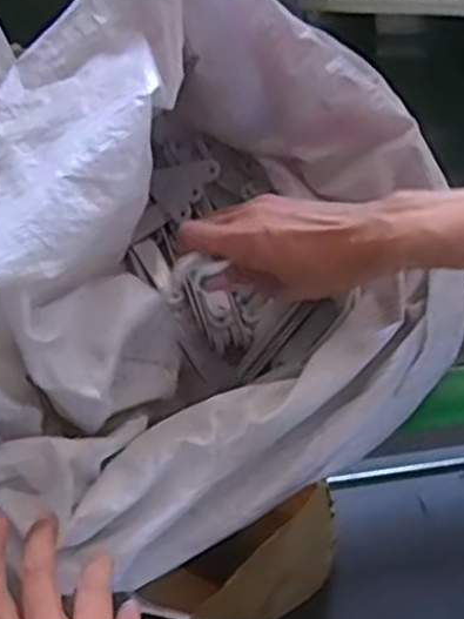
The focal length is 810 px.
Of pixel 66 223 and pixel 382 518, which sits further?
pixel 382 518

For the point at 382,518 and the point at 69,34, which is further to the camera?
the point at 382,518

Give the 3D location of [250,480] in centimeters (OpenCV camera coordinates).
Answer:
(1.2, 10.6, 49.2)

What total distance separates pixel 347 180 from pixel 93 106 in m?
0.188

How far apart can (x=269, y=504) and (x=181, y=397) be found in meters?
0.130

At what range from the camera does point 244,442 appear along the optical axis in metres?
0.475

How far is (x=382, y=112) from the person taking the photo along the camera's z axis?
552 mm

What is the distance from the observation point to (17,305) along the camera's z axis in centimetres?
42.3

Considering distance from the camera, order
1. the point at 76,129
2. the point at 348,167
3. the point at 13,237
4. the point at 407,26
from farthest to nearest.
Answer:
the point at 407,26 > the point at 348,167 > the point at 76,129 > the point at 13,237

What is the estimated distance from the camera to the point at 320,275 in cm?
48.9

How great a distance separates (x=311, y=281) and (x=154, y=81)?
0.507 ft

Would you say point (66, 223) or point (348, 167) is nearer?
point (66, 223)

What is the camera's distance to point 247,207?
51.0cm

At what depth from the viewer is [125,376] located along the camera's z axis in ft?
1.687

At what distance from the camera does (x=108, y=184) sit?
459 mm

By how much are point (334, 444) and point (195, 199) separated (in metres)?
0.232

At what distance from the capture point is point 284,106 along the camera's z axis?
1.898 ft

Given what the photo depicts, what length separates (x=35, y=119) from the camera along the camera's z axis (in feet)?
1.588

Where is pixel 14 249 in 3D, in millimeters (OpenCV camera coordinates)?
(-111, -30, 415)

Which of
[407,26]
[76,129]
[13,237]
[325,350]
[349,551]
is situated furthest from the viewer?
[349,551]

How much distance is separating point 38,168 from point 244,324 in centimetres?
21.5

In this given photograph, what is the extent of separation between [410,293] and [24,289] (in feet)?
0.828

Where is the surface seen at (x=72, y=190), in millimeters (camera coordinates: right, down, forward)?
(-87, -64, 441)
